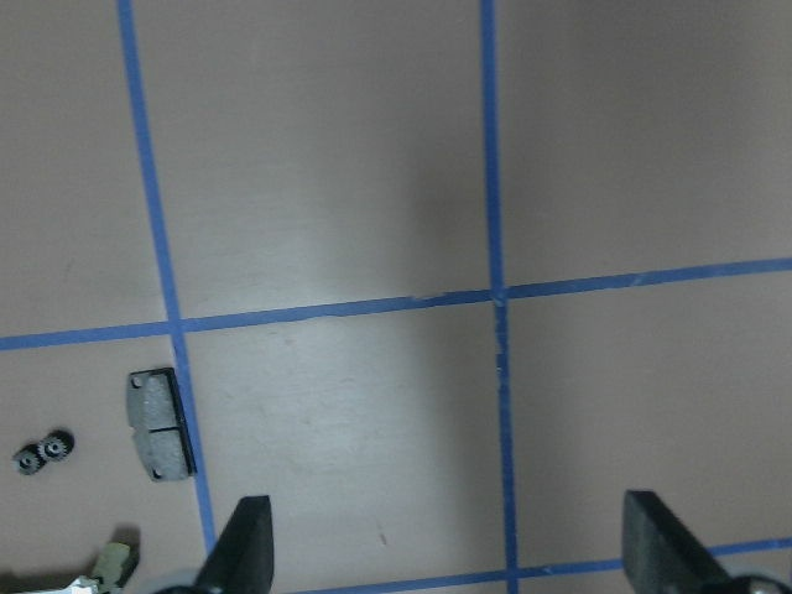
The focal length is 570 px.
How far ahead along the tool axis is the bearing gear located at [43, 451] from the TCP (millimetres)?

262 millimetres

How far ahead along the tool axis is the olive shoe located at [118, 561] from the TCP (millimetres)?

260 millimetres

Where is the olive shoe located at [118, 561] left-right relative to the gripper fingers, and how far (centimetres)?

23.1 centimetres left

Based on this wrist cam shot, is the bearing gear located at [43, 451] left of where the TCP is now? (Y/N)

Y

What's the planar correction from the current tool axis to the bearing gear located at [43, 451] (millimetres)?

284 millimetres left, 88 millimetres down

